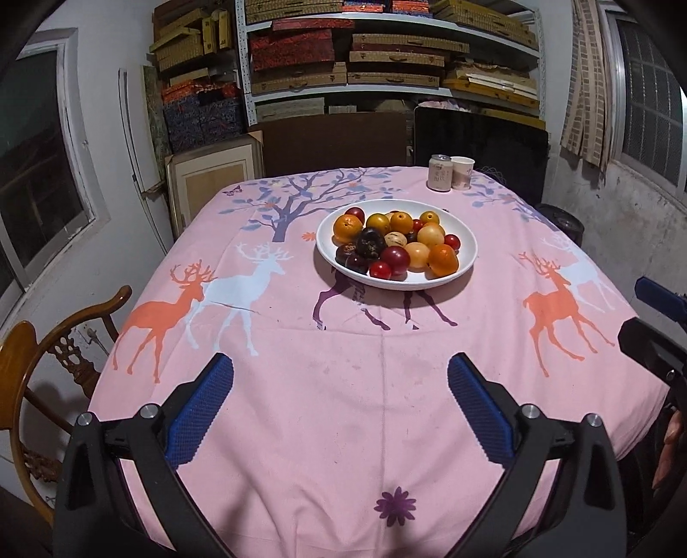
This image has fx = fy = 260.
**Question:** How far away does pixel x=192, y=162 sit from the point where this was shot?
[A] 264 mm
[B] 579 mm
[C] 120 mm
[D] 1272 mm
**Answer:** [D]

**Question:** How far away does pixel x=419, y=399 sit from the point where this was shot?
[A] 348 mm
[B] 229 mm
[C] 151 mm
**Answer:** [B]

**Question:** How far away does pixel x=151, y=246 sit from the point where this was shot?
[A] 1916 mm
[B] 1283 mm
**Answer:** [B]

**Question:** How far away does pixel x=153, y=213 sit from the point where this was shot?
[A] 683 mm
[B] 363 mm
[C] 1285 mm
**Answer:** [C]

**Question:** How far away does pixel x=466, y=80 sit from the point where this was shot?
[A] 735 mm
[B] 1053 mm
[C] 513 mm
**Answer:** [B]

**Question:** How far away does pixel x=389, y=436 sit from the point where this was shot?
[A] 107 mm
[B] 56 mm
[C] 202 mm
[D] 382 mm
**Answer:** [C]

